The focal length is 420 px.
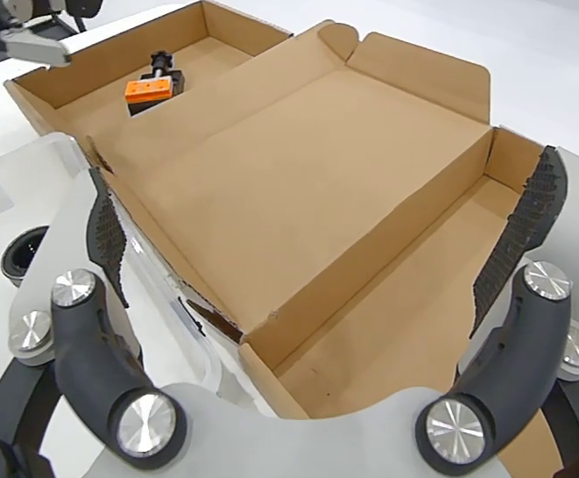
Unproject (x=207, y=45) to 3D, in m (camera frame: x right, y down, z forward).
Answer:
(-0.150, -0.312, 0.662)

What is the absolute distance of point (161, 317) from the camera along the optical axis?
38.2cm

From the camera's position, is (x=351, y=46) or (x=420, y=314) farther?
(x=351, y=46)

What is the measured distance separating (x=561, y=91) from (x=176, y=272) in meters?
1.85

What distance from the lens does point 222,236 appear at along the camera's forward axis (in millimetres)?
358

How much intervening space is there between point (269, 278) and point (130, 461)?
0.864 feet

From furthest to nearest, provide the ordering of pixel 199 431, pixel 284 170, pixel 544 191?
1. pixel 284 170
2. pixel 544 191
3. pixel 199 431

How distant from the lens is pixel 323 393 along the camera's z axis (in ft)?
1.10

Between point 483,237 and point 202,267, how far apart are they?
255 millimetres

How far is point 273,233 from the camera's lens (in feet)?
1.16

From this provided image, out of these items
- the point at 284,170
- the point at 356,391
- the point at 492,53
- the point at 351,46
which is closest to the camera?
the point at 356,391

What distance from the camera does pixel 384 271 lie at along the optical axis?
1.270 ft

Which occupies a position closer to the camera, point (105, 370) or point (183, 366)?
point (105, 370)

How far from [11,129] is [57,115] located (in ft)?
0.20

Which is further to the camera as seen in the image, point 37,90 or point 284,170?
point 37,90

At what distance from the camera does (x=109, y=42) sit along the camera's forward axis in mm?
587

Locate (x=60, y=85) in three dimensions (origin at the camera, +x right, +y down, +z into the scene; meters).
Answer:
(-0.329, -0.209, 0.577)

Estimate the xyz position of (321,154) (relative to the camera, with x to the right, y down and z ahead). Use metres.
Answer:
(0.023, -0.077, 0.406)

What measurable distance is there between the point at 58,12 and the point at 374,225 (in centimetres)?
38.1

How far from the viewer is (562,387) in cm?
8.3

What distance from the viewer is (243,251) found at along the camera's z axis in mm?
346

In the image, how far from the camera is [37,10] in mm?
394

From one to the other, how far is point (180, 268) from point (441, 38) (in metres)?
2.04
